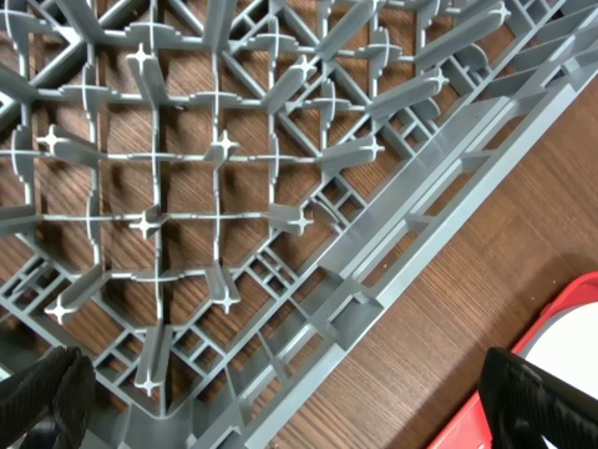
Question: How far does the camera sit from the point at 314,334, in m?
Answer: 0.239 meters, roughly.

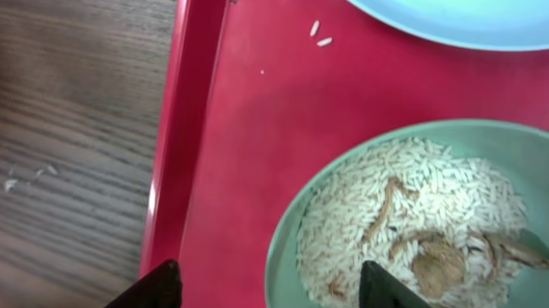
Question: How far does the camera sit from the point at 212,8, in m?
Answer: 0.139 meters, roughly.

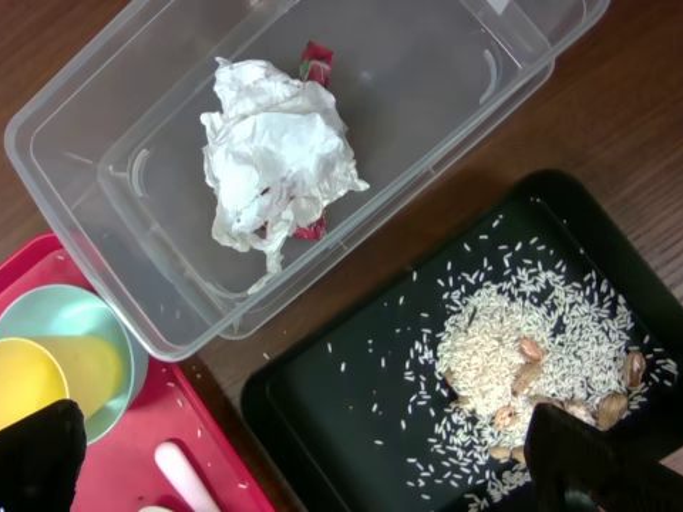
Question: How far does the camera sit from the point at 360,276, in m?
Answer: 0.352 meters, roughly.

